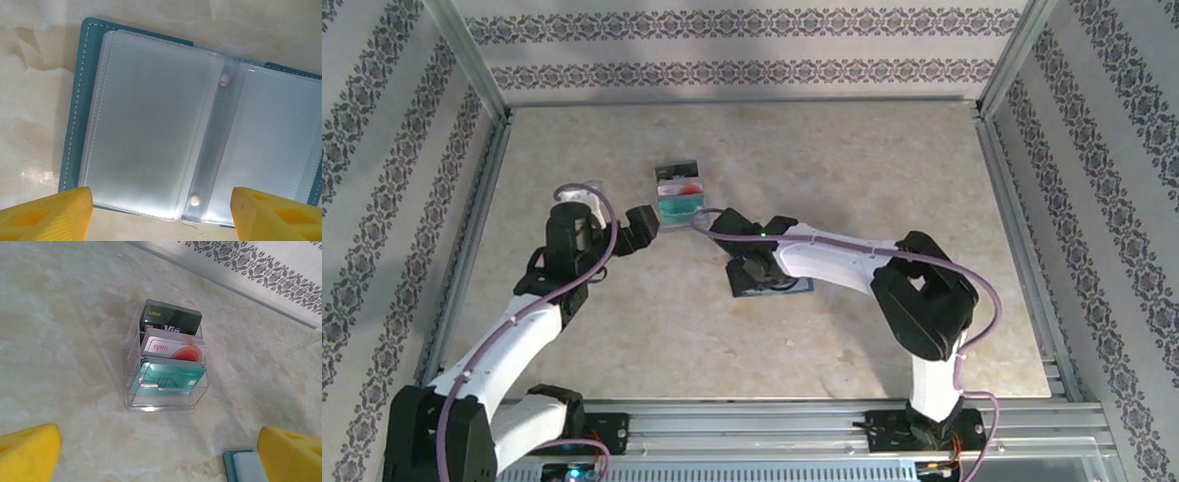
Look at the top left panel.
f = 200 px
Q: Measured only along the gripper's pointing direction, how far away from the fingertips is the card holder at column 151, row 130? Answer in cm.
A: 2.6cm
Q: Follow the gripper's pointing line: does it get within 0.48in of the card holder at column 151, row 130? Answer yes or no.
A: No
